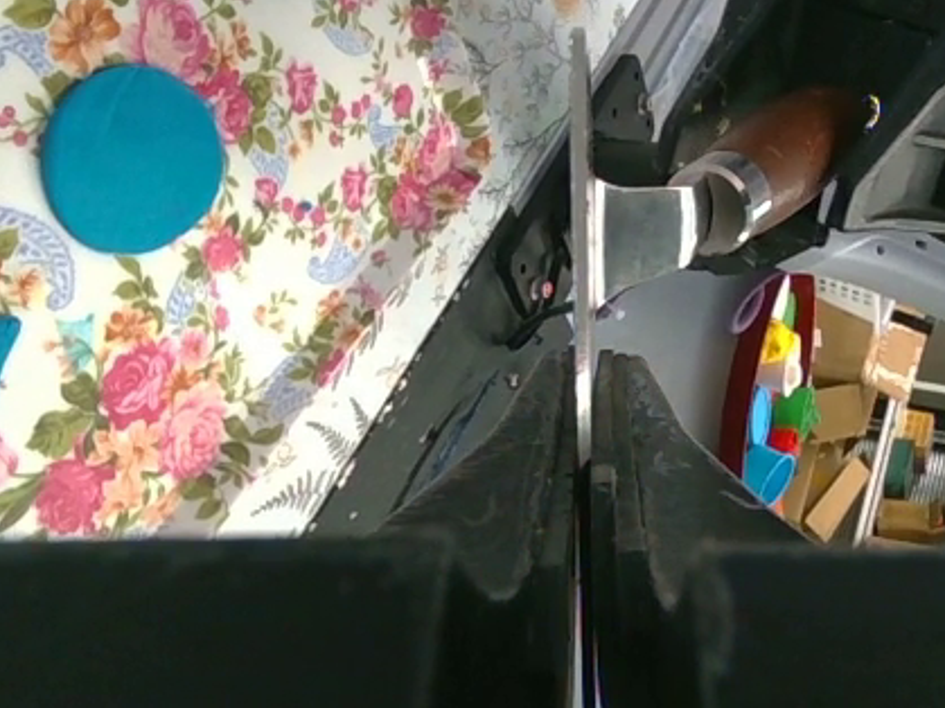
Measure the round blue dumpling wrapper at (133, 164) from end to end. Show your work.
Actual span: about 6.0 cm
Endpoints: (133, 66), (133, 253)
Span in the image = 253 - 66 = 187 px
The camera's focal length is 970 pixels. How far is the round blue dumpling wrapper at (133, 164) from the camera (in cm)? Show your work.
Depth = focal length * actual span / span in the image = 970 * 6.0 / 187 = 31.1 cm
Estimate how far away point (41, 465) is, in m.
0.300
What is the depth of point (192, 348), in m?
0.349
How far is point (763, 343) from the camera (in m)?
0.920
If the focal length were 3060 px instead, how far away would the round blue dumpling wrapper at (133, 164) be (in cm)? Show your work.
Depth = focal length * actual span / span in the image = 3060 * 6.0 / 187 = 98.2 cm
